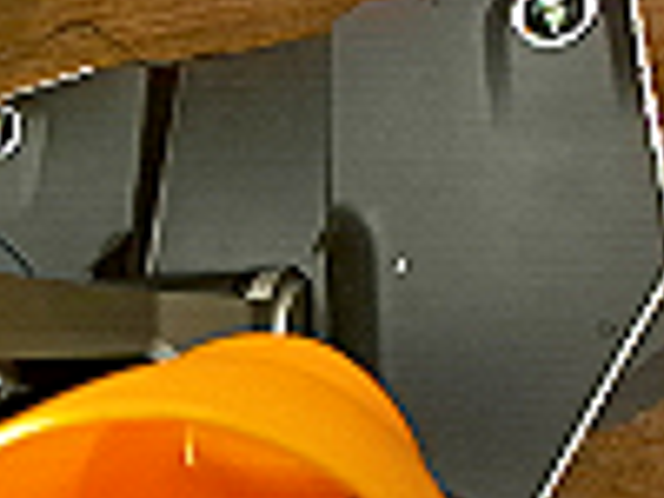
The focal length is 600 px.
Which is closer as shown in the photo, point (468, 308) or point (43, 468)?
point (43, 468)

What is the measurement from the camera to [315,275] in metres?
0.412

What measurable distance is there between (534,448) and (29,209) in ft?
1.672

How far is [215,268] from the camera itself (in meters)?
0.531

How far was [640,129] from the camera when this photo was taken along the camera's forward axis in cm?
41.0

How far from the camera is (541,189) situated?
423 mm

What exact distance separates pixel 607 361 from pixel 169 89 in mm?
471

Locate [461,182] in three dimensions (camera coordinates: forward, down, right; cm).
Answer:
(44.1, -4.8, 9.4)

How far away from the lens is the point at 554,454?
378 mm

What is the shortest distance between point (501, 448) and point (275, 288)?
0.177m

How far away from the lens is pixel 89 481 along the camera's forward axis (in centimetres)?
13.2

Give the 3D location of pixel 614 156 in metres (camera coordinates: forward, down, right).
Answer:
(0.412, -0.063, 0.190)

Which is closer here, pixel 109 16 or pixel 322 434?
pixel 322 434

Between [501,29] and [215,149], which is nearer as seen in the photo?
[501,29]

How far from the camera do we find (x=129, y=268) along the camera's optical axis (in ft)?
1.774

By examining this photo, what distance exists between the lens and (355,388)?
13.0cm

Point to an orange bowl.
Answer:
(169, 468)

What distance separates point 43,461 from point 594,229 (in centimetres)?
37.3
